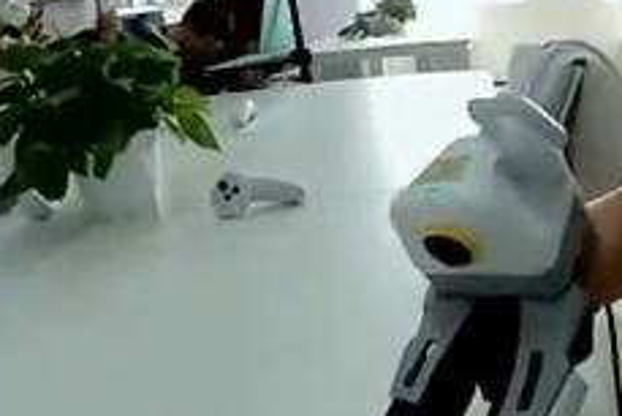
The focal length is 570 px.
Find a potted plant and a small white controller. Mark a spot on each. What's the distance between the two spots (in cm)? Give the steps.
Potted plant: pixel (85, 107), depth ≈ 75.3 cm
Small white controller: pixel (256, 191), depth ≈ 79.5 cm
Gap in the image plane ≈ 26.4 cm
Depth gap = 79.5 − 75.3 = 4.2 cm
Total distance = √(gap in the image plane² + depth gap²) = √(26.4² + 4.2²) = 26.7 cm
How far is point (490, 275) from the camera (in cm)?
23.5
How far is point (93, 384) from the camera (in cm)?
45.8
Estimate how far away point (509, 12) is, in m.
4.747
